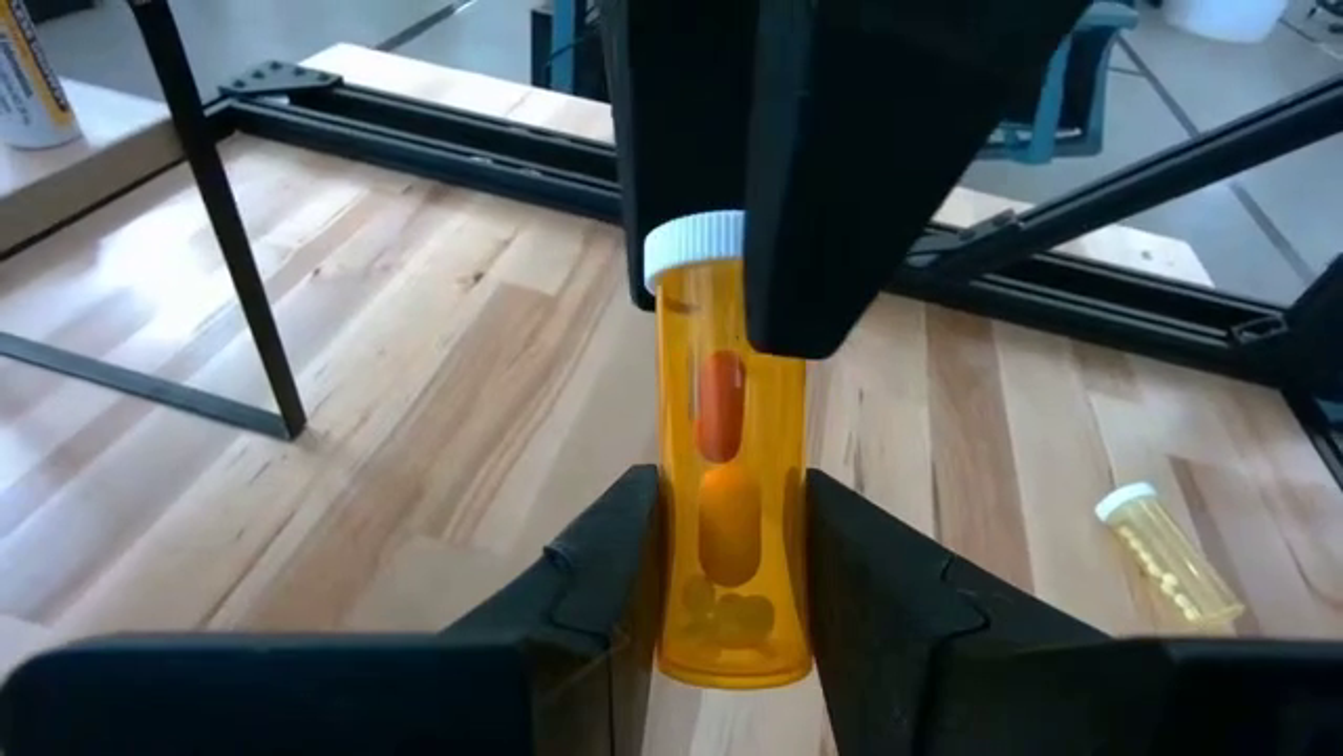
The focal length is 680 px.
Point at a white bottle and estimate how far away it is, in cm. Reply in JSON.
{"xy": [38, 124], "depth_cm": 18.0}
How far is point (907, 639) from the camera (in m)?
0.064
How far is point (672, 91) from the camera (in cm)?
10.7
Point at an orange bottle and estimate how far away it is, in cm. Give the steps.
Pixel: (735, 643)
Endpoints: (720, 213), (738, 687)
Apparent size = sqrt((738 - 720)^2 + (687 - 213)^2) = 474 px
Actual size ≈ 6.3 cm
Distance from the camera = focal length * actual size / apparent size = 680 * 6.3 / 474 = 9.0 cm
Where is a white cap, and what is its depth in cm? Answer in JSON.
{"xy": [701, 238], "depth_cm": 9.4}
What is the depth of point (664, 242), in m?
0.097
